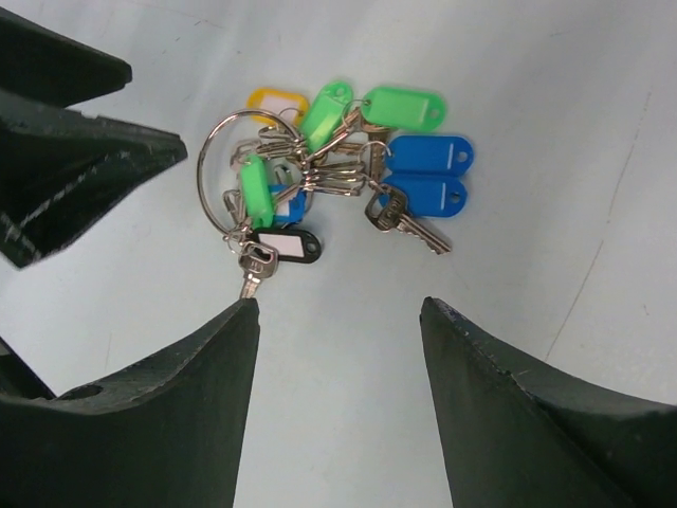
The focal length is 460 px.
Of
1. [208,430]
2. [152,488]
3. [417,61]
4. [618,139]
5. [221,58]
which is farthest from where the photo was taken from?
[221,58]

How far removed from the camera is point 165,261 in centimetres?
32.2

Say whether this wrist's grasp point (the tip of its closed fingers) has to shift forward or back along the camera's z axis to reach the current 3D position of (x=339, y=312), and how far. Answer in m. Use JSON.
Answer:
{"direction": "forward", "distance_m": 0.116}

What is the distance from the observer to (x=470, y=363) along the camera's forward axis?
3.68 inches

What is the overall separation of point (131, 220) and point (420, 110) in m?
0.225

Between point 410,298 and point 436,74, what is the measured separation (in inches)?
4.92

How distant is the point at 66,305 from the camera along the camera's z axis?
0.362 meters

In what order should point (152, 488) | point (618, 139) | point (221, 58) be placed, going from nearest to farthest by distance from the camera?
point (152, 488) → point (618, 139) → point (221, 58)

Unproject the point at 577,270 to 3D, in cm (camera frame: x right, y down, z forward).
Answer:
(11.4, 0.8, 21.6)

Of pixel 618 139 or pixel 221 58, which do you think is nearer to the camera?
pixel 618 139

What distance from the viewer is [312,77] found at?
28.4 cm

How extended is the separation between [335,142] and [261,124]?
2.32 inches

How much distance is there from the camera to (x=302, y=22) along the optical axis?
0.290m

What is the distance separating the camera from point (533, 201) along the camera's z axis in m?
0.227

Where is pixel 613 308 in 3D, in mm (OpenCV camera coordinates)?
(127, 25, 209)

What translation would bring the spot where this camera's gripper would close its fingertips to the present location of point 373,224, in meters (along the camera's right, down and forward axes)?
(0.019, -0.034, 0.107)

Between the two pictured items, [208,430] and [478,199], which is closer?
[208,430]

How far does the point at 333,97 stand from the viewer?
0.890ft

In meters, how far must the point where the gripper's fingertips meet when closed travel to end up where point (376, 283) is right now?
0.110

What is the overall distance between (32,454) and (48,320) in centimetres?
38.6

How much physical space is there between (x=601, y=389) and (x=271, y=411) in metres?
0.232

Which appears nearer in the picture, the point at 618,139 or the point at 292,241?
the point at 618,139

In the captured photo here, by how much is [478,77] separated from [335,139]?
85 mm

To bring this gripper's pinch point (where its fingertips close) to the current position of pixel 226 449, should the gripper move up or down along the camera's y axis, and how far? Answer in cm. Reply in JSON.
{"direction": "down", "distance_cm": 2.9}

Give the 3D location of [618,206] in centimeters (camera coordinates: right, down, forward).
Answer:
(13.1, -2.2, 21.1)

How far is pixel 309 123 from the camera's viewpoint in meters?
0.276

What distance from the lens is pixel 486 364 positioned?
3.54 inches
